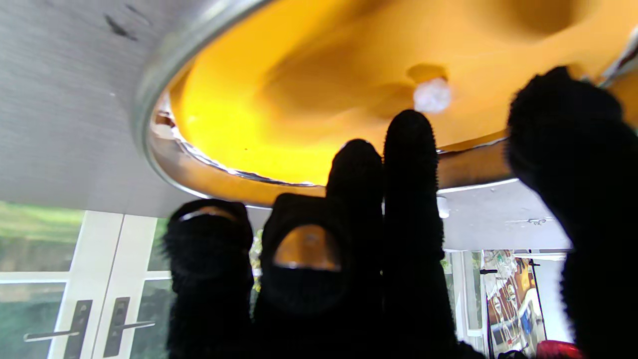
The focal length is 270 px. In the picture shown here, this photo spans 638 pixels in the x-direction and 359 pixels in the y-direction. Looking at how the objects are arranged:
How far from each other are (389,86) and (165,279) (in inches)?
17.76

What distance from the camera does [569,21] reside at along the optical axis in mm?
67

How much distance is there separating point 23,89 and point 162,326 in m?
0.416

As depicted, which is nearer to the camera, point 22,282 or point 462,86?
point 462,86

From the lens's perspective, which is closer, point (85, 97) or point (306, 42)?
point (306, 42)

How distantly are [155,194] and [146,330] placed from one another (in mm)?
258

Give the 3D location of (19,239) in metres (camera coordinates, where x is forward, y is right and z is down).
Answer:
(0.313, -0.360, 0.072)

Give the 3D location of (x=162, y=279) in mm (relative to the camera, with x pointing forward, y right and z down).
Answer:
(405, -245, 154)

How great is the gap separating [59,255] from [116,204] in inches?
4.52

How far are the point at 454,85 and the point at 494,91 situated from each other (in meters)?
0.016

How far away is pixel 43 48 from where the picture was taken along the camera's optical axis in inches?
2.96

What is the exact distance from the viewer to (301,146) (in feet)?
0.463

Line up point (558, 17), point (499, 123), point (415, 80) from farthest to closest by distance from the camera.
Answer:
point (499, 123) → point (415, 80) → point (558, 17)

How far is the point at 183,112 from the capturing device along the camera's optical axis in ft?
0.353

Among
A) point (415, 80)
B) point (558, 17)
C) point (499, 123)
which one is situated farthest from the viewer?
point (499, 123)

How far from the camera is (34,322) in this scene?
309 millimetres

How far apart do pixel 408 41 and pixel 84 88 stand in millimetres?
108

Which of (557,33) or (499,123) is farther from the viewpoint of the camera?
(499,123)

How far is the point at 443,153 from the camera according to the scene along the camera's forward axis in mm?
141

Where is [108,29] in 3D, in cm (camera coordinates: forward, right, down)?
(6.9, -5.6, -3.8)

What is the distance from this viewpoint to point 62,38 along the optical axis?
2.81 inches

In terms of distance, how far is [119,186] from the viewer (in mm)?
230

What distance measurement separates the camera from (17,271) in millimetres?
307
